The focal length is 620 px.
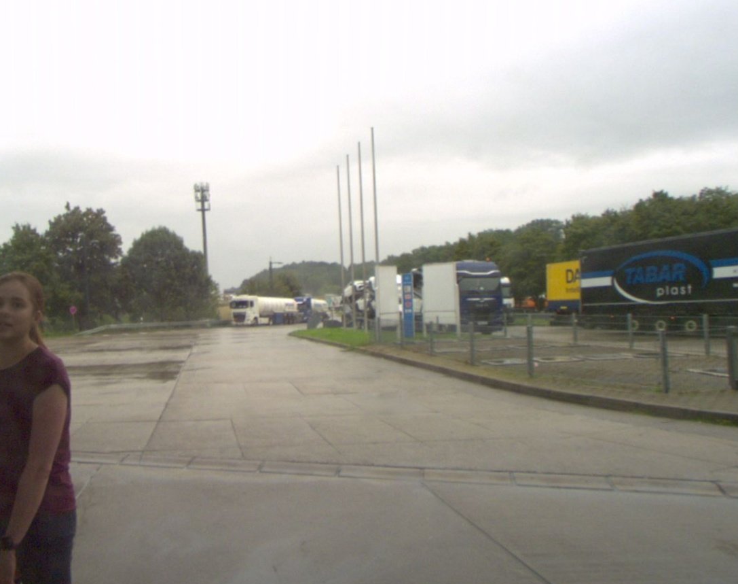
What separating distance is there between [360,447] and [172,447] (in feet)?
7.48

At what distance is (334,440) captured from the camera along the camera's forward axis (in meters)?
7.75

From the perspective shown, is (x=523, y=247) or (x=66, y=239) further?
(x=523, y=247)

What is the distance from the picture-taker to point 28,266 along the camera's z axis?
49.7 meters

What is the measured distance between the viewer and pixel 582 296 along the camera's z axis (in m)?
32.6

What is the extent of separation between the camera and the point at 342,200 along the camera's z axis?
37.3m

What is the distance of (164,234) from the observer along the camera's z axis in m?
63.0

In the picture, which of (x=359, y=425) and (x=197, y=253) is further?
(x=197, y=253)

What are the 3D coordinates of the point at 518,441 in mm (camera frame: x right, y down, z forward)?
(1663, 1818, 8029)

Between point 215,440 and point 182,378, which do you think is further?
point 182,378

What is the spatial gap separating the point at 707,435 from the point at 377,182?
22889 mm

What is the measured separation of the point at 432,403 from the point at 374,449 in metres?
3.61

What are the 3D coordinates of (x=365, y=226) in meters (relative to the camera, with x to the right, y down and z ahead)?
(-0.62, -3.28, 32.52)

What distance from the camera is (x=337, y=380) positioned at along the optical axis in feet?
47.2

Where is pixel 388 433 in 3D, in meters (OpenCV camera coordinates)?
(0.15, 1.87, 8.38)

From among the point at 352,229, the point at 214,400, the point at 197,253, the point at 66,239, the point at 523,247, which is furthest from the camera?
the point at 523,247

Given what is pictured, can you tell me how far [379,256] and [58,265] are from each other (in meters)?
36.4

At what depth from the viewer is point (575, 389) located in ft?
37.7

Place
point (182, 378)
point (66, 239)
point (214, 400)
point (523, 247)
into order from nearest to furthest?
point (214, 400) < point (182, 378) < point (66, 239) < point (523, 247)

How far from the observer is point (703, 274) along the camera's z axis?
27138mm

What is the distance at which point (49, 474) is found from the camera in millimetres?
1718

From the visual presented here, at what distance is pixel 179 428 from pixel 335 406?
9.71ft

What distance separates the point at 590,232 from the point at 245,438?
58.7 metres
